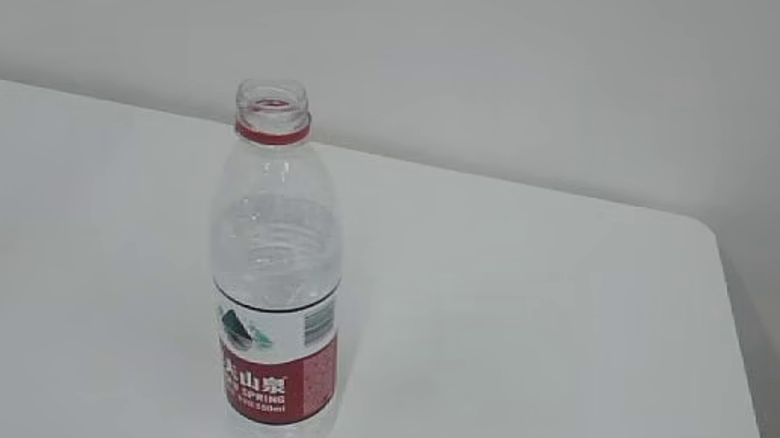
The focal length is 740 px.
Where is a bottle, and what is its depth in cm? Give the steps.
Position in the image: (277, 242)
Edge pixels: (210, 262), (340, 262)
Size in pixels = 340 - 210 = 130 px
True size ≈ 6.1 cm
Distance from the camera = focal length * true size / size in pixels = 740 * 6.1 / 130 = 34.7 cm
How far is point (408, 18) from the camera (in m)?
0.622
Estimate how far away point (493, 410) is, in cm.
49.7
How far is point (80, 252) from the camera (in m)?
0.541
